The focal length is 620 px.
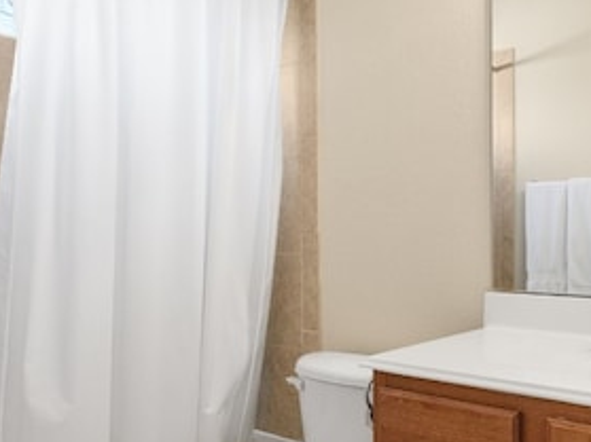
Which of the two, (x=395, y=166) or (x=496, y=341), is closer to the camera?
(x=496, y=341)

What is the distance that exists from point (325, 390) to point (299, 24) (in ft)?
4.32

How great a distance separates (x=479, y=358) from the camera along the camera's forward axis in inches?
50.6

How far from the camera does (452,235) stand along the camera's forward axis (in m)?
1.85

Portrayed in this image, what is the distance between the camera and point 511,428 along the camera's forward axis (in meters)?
1.08

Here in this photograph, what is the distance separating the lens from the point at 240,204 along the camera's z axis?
222 cm

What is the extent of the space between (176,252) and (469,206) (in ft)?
3.03

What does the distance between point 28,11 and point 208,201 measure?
2.33 feet

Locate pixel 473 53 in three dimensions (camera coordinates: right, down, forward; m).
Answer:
(0.53, -0.50, 1.79)

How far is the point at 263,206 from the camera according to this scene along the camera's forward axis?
2.29 meters

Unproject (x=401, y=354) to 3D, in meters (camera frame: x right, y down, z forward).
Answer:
(0.24, 0.30, 1.37)

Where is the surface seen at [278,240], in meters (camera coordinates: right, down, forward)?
(-0.05, 0.07, 2.43)

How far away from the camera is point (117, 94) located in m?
1.94

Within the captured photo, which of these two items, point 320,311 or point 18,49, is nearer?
point 18,49

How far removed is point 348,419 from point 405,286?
0.45 metres

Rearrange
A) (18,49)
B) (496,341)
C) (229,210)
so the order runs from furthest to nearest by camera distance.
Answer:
1. (229,210)
2. (18,49)
3. (496,341)

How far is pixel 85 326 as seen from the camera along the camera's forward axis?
1855 mm

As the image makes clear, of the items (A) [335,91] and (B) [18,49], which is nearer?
(B) [18,49]

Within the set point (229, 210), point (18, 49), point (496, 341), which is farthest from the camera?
point (229, 210)

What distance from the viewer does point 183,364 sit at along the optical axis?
2.07 meters

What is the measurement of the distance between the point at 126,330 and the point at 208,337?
26 cm

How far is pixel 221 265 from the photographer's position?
2159 millimetres

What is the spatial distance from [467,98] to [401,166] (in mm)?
314
